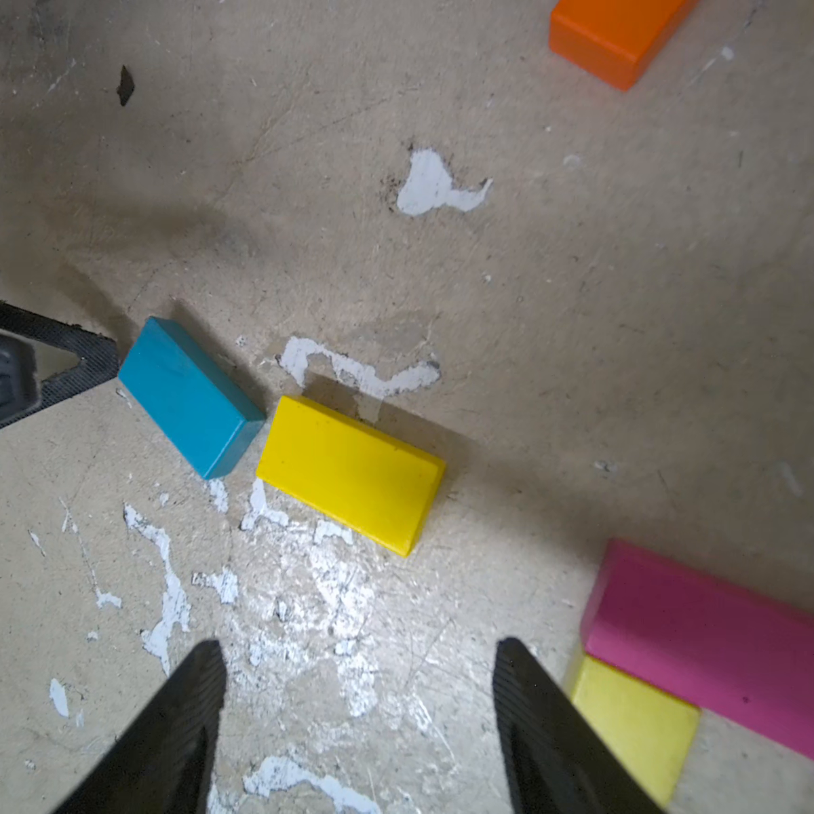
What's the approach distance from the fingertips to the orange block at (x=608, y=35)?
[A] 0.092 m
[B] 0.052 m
A
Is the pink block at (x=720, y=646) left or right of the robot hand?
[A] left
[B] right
B
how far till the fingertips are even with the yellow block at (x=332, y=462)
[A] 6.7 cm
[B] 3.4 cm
A
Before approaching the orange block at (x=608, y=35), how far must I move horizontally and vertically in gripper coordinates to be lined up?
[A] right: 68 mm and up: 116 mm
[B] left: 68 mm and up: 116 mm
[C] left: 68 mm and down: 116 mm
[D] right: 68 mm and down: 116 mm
A
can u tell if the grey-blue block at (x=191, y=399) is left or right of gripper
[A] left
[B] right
A
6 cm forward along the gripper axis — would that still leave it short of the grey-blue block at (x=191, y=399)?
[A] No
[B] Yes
B
